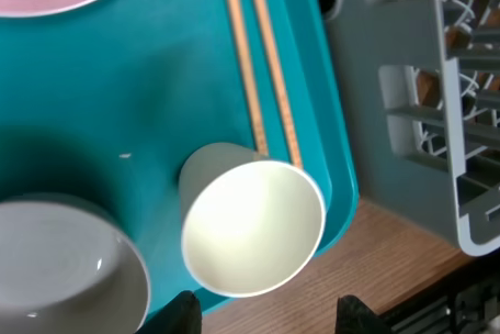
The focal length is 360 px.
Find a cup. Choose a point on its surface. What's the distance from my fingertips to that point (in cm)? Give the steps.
Where the fingertips would meet: pixel (266, 309), depth ≈ 9.5 cm
Cup: pixel (252, 202), depth ≈ 21.2 cm
Ahead = object depth - fingertip depth = 21.2 - 9.5 = 11.7 cm
Right of the fingertips ≈ -0.9 cm
Down from the fingertips ≈ -2.2 cm
Straight-line distance = √(ahead² + right² + down²) = √(11.7² + (-0.9)² + (-2.2)²) = 11.9 cm
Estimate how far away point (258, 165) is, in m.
0.169
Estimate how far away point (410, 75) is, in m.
0.204
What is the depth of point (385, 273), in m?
0.349
